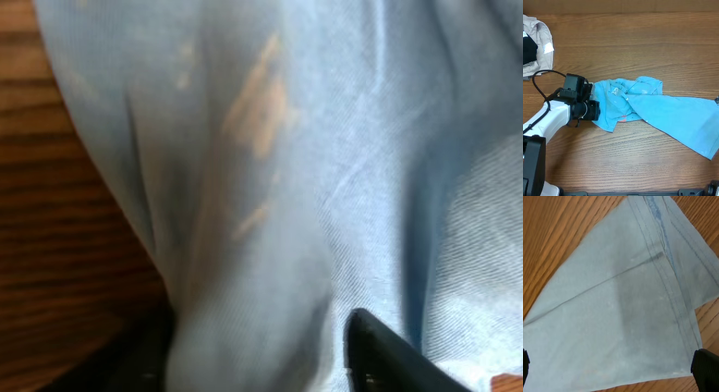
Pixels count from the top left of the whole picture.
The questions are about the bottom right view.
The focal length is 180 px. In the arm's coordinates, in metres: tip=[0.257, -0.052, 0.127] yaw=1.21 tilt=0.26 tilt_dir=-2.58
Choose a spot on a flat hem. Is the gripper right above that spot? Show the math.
Flat hem: at (675, 299)
Where the gripper would land: (633, 292)
Offset right in the picture ≈ 0.051 m
Offset up in the picture ≈ -0.005 m
Picture right, in the arm's axes = (cos(yaw), sin(yaw)) = (cos(1.21), sin(1.21)) = (0.353, 0.936)
Picture up, in the arm's axes = (-sin(yaw), cos(yaw)) = (-0.936, 0.353)
Move = offset right × picture right + offset up × picture up = 0.051 × (0.353, 0.936) + (-0.005) × (-0.936, 0.353) = (0.023, 0.046) m
Target = tip + move = (0.257, -0.052) + (0.023, 0.046) = (0.280, -0.006) m
Distance to move = √(0.023² + 0.046²) = 0.051 m
Lined up (within 0.02 m)? 0.051 ≥ 0.02, so no
